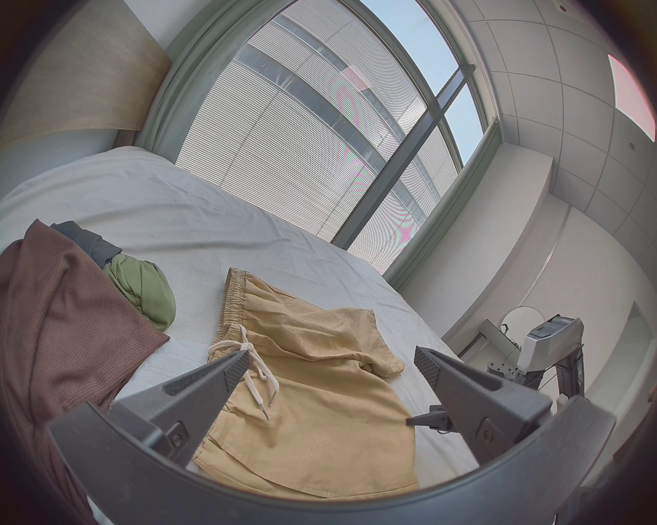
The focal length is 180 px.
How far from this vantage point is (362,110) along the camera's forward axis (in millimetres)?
1054

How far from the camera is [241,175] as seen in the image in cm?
97.8

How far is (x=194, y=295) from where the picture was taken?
259mm

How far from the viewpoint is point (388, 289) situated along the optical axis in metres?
1.267

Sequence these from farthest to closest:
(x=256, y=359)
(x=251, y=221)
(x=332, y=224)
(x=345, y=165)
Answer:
(x=332, y=224) > (x=345, y=165) > (x=251, y=221) > (x=256, y=359)

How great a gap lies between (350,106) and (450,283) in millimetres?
1962

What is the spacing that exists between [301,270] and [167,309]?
1.493 feet

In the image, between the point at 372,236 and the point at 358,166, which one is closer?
the point at 358,166

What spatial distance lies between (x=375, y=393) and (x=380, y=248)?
1.627m

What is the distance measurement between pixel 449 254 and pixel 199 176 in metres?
2.454

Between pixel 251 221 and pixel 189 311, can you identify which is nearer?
pixel 189 311

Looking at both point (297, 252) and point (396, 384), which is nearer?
point (396, 384)

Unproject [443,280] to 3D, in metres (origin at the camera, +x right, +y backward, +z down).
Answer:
(1.327, -1.812, 0.195)

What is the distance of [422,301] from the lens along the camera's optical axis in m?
1.909

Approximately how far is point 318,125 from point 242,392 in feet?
4.464

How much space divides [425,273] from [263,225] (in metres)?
1.936

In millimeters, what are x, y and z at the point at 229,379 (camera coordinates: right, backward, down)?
(-44, -64, 52)

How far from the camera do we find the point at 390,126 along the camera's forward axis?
1207 millimetres

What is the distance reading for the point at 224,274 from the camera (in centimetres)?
35.2

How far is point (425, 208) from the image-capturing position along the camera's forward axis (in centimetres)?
176.4

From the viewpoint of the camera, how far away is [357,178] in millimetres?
1367

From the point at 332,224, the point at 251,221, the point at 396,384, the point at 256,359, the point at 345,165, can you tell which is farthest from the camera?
the point at 332,224

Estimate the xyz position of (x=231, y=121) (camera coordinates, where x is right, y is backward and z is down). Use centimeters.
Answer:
(-55.6, -77.4, -81.8)
